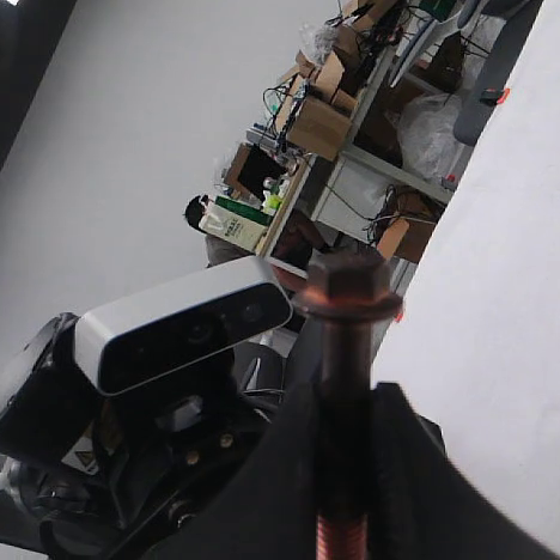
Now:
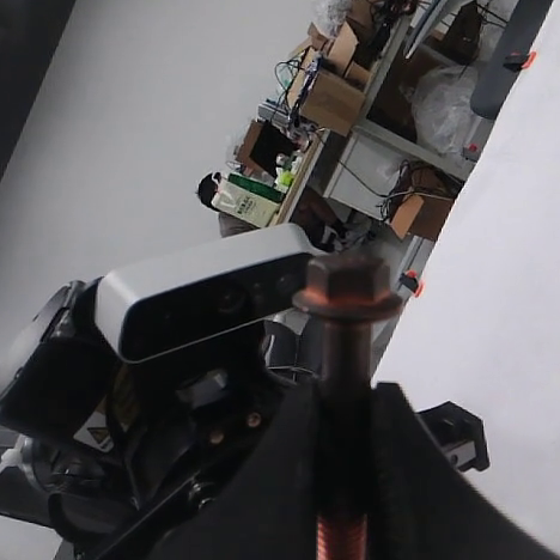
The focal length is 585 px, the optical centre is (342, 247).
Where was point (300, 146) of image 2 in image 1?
[288, 170]
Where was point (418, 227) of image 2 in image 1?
[404, 251]
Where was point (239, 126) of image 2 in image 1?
[228, 149]
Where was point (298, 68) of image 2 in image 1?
[286, 95]
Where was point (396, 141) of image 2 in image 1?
[382, 166]
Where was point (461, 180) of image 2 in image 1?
[444, 205]
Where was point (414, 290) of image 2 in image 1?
[395, 315]
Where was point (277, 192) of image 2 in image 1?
[264, 214]
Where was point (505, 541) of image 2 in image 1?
on the gripper
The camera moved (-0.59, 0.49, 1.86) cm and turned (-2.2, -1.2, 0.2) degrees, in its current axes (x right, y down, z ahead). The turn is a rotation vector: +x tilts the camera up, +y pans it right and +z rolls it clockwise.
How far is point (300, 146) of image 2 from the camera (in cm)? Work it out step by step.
In image 1: (288, 170)
Lens distortion: small
Corrected for the turn = (288, 170) rotated by (2.2, 1.2, -0.2) degrees = (300, 147)
Parallax in y = 147 − 146 = 1 px, too small to triangulate
Depth ≈ 286.1 cm
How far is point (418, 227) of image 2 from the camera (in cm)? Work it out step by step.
In image 1: (404, 251)
Lens distortion: small
Corrected for the turn = (404, 251) rotated by (2.2, 1.2, -0.2) degrees = (416, 228)
Parallax in x = 416 − 418 = -2 px, too small to triangulate
Depth ≈ 230.7 cm
